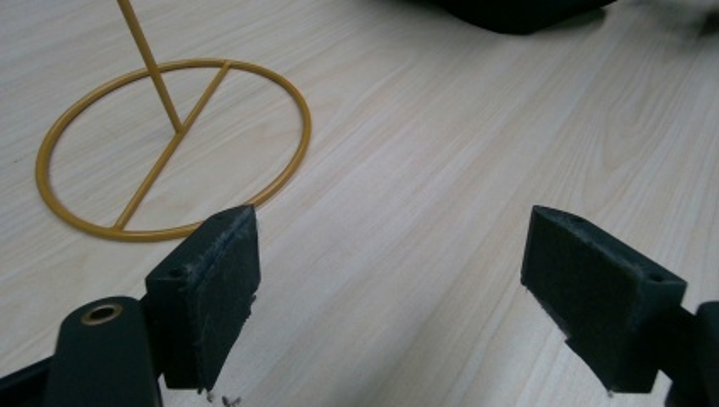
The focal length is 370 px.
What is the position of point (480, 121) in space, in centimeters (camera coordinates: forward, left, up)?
(24.9, -8.2, 5.6)

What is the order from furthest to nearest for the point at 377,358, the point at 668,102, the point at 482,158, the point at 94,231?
the point at 668,102
the point at 482,158
the point at 94,231
the point at 377,358

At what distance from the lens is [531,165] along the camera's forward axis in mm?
225

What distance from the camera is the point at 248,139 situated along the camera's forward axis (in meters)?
0.232

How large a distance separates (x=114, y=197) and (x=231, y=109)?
91 mm

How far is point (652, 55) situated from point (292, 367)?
366mm

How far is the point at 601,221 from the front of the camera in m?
0.201

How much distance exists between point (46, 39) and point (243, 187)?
0.241 m

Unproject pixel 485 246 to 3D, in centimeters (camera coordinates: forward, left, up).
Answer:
(18.9, -6.5, -2.2)

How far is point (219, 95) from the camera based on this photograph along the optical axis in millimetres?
259

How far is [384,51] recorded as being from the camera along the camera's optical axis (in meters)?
0.298

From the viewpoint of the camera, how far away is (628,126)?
24.9 cm

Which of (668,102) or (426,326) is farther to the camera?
(668,102)

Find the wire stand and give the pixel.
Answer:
(173,148)

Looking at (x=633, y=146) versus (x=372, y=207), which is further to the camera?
(x=633, y=146)

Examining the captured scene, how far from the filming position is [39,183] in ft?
0.670

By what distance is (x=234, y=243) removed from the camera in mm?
82

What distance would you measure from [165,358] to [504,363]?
0.137 metres
